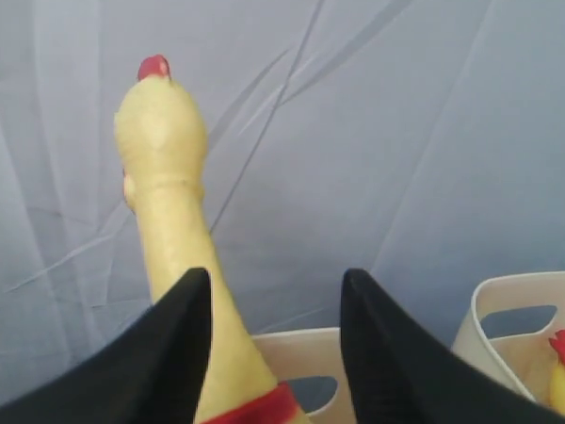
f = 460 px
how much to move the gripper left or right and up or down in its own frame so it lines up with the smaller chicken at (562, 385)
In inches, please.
Right 7.1 inches; down 6.1 inches.
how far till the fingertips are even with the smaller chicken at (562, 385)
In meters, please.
Around 0.128 meters.
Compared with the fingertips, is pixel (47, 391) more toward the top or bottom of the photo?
Bottom.
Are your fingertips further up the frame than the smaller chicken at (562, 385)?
Yes.
